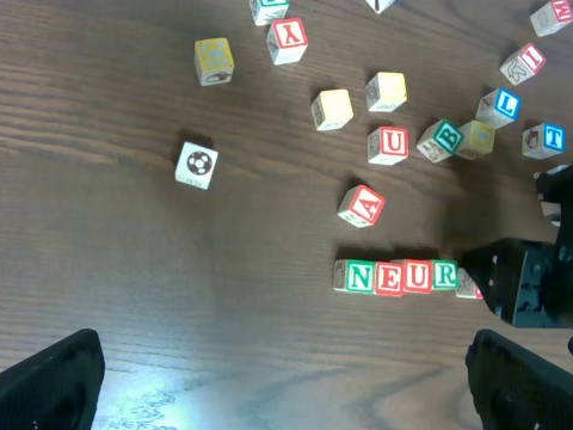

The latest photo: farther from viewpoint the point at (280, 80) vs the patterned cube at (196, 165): point at (280, 80)
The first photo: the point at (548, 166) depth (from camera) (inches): 19
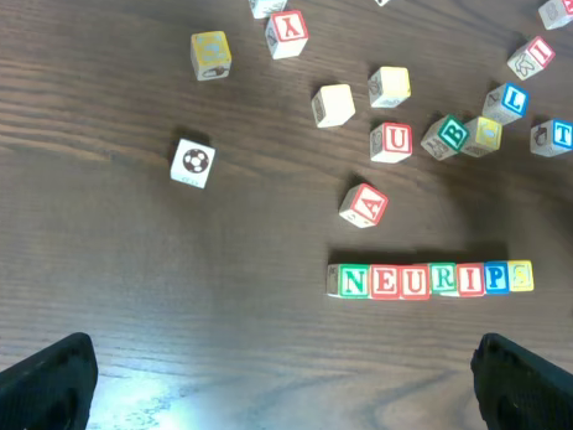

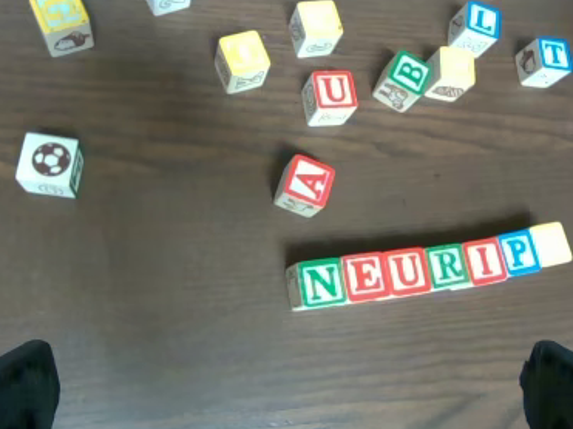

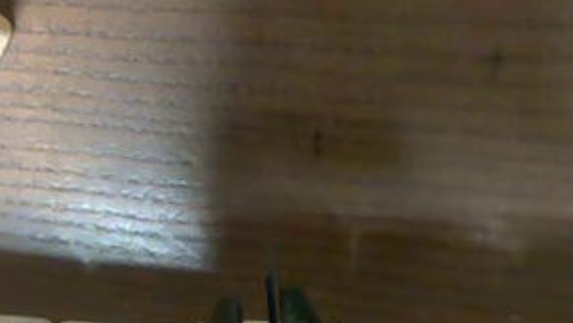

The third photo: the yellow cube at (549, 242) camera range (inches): 15
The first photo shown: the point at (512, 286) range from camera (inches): 12
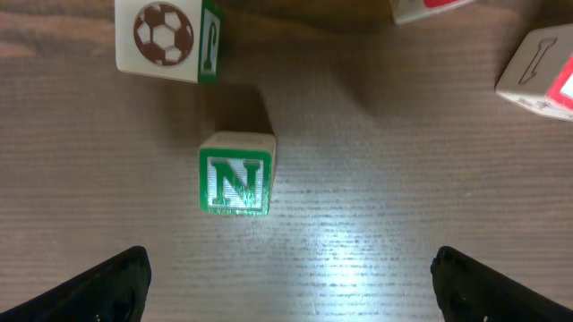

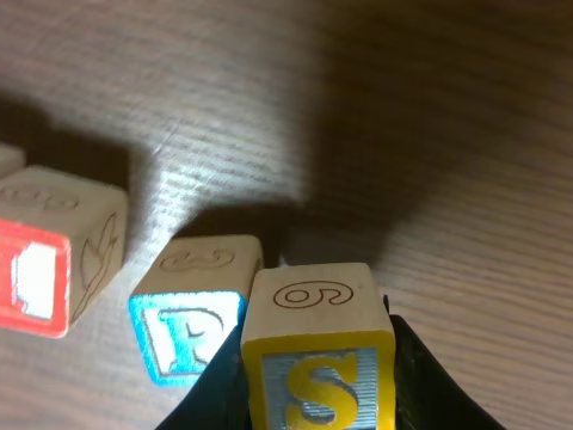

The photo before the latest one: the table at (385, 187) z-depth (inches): 6
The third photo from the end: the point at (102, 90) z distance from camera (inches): 5
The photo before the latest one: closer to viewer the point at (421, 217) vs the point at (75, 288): point at (75, 288)
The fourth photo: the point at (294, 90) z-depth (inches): 5
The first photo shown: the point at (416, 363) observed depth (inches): 16
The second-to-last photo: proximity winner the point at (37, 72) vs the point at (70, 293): point at (70, 293)
